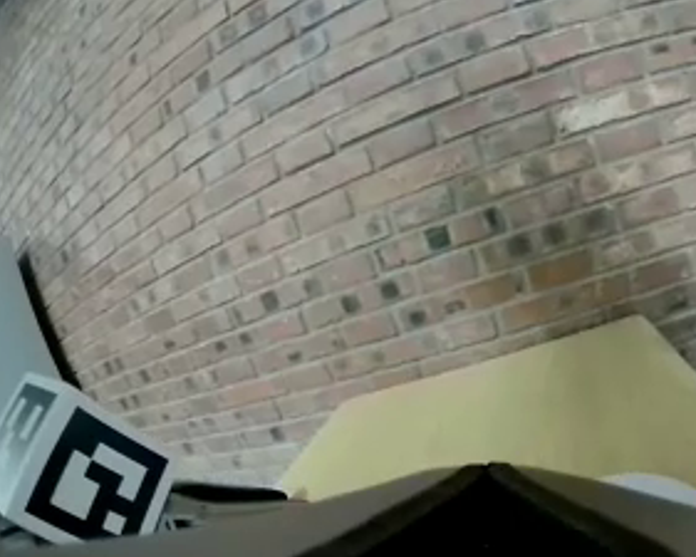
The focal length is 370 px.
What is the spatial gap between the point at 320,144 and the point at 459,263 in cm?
33.1

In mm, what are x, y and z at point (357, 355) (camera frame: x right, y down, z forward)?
(16, 153, 758)

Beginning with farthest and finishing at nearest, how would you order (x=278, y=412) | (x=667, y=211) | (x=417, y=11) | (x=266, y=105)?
(x=278, y=412) → (x=266, y=105) → (x=417, y=11) → (x=667, y=211)

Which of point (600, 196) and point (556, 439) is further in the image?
point (600, 196)

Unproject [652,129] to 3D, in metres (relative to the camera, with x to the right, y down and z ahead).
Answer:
(0.464, -0.249, 0.432)

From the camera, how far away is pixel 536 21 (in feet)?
1.56

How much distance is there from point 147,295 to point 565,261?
978 millimetres

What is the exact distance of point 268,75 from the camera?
69.6 centimetres

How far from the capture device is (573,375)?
0.44 metres

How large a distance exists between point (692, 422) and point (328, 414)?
0.71m

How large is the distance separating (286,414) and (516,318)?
577 mm

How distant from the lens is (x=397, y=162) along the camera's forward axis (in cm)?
63.0

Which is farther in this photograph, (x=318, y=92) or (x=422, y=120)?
(x=318, y=92)

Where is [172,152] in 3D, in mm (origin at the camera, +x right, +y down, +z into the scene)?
(-402, -272, 838)

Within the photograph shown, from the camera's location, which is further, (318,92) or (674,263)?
(318,92)

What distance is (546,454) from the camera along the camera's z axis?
1.091 feet

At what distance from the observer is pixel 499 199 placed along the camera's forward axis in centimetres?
57.1

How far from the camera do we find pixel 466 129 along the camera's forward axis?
567 millimetres

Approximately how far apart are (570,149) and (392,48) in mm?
350

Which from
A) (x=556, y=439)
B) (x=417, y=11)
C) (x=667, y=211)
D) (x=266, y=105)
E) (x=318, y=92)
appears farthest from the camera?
(x=266, y=105)

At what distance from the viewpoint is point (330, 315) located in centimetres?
76.1

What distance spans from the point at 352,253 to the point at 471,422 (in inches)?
14.64

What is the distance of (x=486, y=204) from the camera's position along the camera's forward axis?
22.90 inches
